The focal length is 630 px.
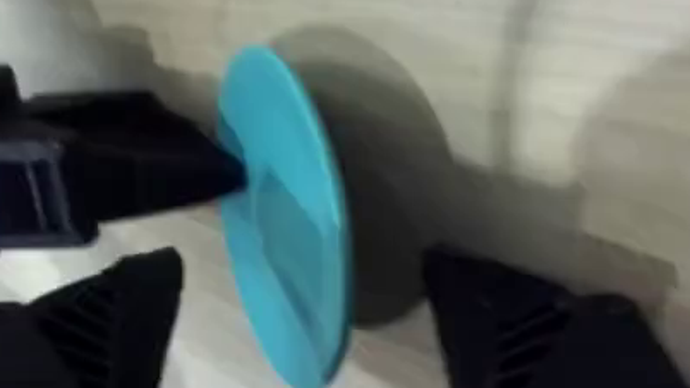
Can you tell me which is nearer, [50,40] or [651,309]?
[651,309]

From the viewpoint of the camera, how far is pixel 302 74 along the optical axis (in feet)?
0.721

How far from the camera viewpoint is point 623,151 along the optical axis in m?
0.167

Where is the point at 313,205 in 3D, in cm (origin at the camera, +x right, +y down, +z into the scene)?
(-1.0, 0.3, 18.3)

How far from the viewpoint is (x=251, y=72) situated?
205mm

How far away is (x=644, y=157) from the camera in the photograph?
0.164 metres

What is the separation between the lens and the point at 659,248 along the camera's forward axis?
0.556ft

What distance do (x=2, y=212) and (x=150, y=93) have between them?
9.0cm

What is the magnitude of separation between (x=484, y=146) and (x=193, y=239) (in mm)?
156

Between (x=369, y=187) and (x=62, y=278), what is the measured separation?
0.264 m

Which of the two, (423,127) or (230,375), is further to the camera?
(230,375)

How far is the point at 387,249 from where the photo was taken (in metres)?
0.224

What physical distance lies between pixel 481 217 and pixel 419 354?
2.50 inches

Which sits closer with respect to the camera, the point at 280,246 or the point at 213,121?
the point at 280,246

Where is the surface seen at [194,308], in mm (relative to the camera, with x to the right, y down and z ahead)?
(-76, 57, 309)

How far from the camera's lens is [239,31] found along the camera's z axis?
0.756 feet

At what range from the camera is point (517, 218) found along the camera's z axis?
0.190 metres

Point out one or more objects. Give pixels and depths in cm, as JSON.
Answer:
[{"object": "cyan-blue plate", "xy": [289, 236], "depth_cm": 20.8}]
